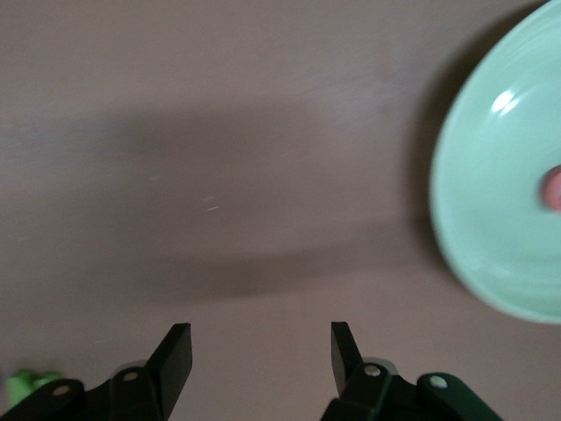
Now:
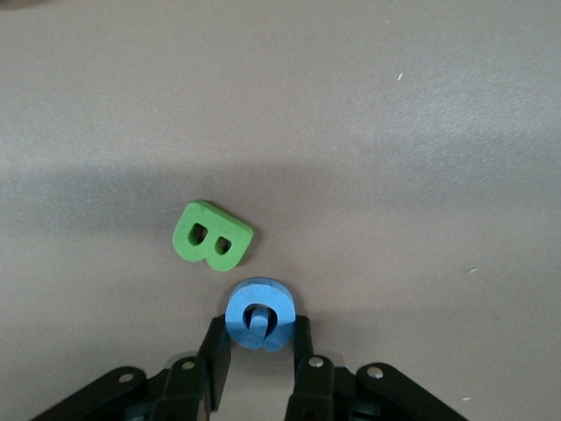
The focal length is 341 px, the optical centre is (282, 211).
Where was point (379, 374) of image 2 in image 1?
on the gripper
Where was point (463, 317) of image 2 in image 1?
[105, 364]
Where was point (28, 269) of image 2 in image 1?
out of view
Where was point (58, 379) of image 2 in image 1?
out of view
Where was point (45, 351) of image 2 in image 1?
out of view
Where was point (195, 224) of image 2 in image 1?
out of view
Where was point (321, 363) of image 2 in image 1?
on the gripper
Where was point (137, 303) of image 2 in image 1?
out of view
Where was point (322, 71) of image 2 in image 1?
out of view
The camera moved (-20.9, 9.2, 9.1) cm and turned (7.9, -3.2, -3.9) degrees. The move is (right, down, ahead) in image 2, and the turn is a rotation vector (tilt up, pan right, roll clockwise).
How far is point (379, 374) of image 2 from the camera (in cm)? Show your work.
In image 1: it moves with the camera, so can't triangulate
Estimated depth ~ 10.5 cm
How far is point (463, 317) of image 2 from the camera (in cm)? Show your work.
In image 1: (105, 364)
Lens distortion: small
Without the rotation = (105, 364) rotated by (-7.9, 3.2, 3.9) degrees = (105, 406)
Disparity in x = 105 - 463 = -358 px
Pixels from centre = 105 - 282 = -177 px
Depth = (focal length * move right - pixels from centre * move ahead) / disparity = (341 * (-20.9) - (-177) * 9.1) / (-358) = (-7126.9 - (-1610.7)) / (-358) = -5516.2 / (-358) = 15.4 cm
